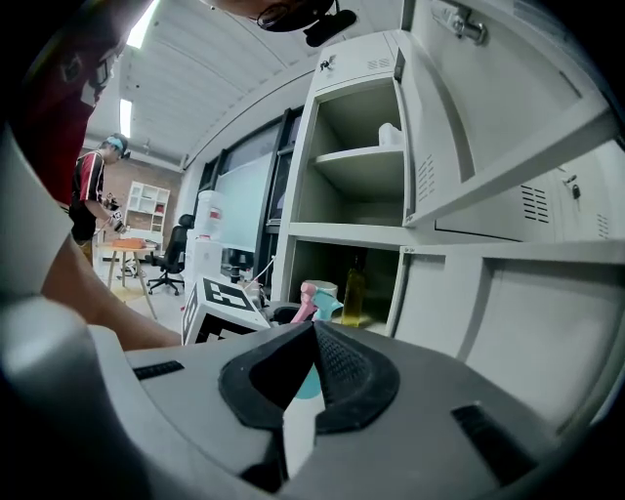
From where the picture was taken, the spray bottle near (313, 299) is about 19 cm away.
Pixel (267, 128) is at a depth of 171 cm.
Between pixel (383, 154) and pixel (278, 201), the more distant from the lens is pixel (278, 201).
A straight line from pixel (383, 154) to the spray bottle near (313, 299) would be 35 cm long.
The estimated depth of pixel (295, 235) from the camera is 34 cm.
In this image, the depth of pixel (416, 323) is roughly 17 cm.
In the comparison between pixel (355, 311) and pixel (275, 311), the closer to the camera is pixel (275, 311).
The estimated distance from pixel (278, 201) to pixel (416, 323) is 145 cm.
